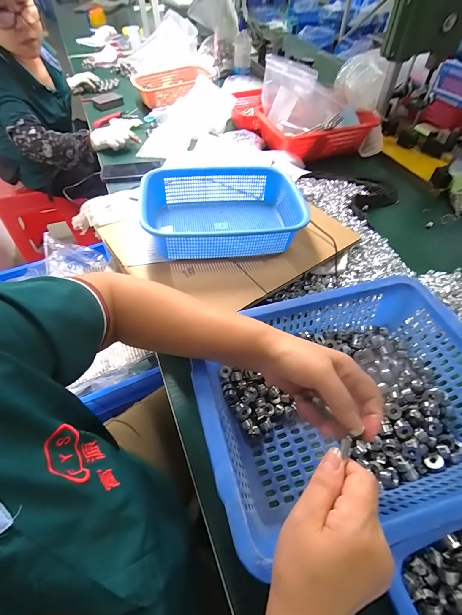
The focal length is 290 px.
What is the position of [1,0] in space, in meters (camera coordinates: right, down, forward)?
(-0.624, -0.835, 0.771)

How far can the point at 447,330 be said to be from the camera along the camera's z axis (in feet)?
1.293

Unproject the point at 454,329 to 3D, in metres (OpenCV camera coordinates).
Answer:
(0.295, 0.029, 0.386)

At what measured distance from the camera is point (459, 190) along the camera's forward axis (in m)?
0.707

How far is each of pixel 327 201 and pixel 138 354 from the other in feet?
2.178

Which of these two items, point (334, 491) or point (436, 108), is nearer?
point (334, 491)

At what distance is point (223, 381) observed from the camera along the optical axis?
42.9cm

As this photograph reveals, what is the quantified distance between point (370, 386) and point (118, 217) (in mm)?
632

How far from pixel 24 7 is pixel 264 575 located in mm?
1329

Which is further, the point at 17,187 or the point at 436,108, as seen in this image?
the point at 17,187

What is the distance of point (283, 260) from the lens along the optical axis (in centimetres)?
52.5

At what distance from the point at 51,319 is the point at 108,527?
0.166 meters

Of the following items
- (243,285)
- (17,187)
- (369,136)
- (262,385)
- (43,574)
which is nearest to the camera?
(43,574)

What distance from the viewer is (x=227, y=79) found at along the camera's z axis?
112.9cm

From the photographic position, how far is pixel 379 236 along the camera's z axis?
63.6cm

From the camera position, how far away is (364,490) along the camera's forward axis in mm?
219

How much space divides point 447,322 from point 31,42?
4.333 ft

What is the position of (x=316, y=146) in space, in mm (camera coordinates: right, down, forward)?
(231, -438, 788)

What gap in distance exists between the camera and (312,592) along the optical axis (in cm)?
19.0

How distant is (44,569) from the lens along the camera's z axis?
141 mm

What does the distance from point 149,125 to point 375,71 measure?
0.686m

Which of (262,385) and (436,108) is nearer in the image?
(262,385)

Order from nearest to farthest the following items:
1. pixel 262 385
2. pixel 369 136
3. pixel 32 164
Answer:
pixel 262 385 → pixel 369 136 → pixel 32 164
